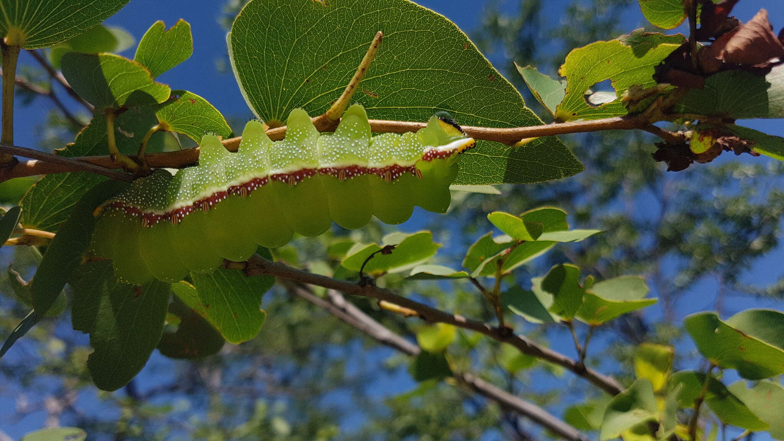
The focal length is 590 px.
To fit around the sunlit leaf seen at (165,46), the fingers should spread 0.009 metres.
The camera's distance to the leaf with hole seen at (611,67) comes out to 0.116 metres.
